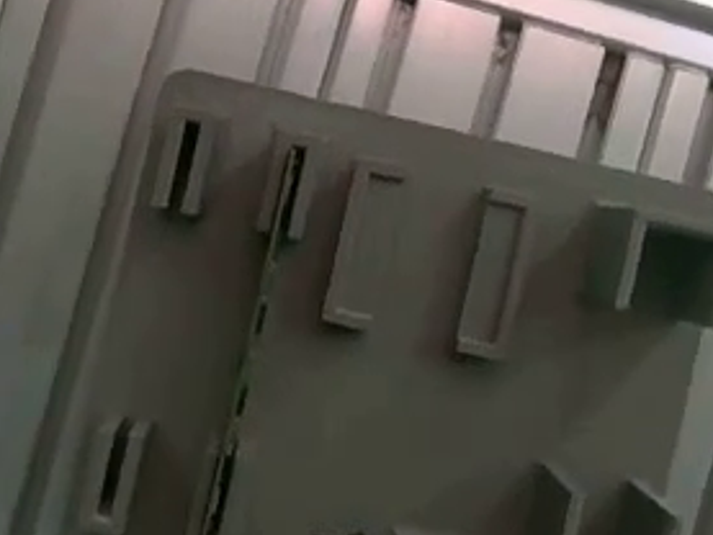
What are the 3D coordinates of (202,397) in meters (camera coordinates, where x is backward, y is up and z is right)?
(-0.361, -0.045, -0.054)

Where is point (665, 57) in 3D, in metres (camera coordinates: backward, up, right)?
(-0.373, 0.077, 0.112)

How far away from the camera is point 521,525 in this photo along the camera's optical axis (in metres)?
0.371

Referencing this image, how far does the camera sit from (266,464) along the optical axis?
14.34 inches

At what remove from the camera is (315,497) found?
14.41 inches

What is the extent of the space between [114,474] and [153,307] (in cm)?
5.8

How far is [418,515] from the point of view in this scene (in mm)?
369

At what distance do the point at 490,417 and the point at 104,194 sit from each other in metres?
0.158

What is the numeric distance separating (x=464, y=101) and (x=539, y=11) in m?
0.043

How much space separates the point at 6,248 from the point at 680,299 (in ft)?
0.780

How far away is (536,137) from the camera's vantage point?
370 millimetres

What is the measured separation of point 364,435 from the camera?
0.365 metres

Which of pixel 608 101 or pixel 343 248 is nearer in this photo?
pixel 343 248

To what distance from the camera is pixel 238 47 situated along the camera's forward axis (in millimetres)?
360

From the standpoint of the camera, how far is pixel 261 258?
0.358 meters

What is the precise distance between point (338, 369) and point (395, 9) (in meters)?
0.132

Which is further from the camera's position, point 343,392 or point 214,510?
point 343,392

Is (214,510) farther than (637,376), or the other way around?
(637,376)

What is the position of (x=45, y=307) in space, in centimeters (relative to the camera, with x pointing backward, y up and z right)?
(-36.1, -1.4, -11.1)

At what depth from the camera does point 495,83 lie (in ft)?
1.219

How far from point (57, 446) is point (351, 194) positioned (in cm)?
13.8
